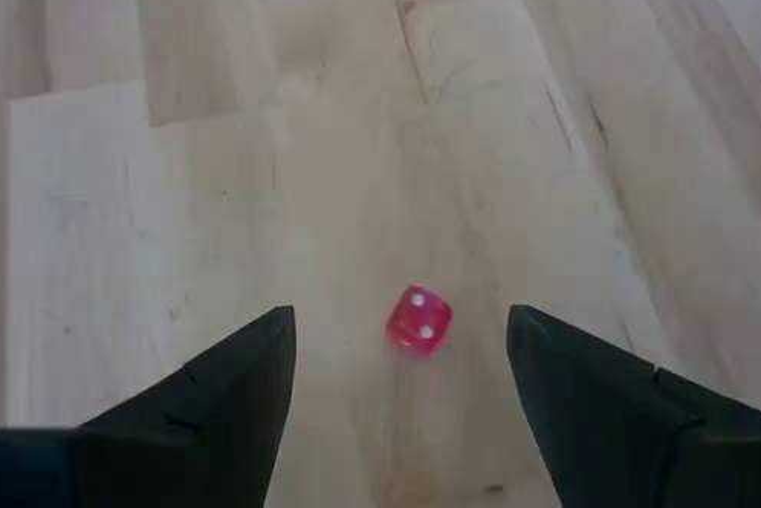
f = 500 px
Quick check: fingertips to the tiny translucent pink die, along the approach axis, how far? (Unit: centimeters)
roughly 1.9 centimetres
pointing line of jaws within 2.1 centimetres of the tiny translucent pink die
Return a boolean.
true
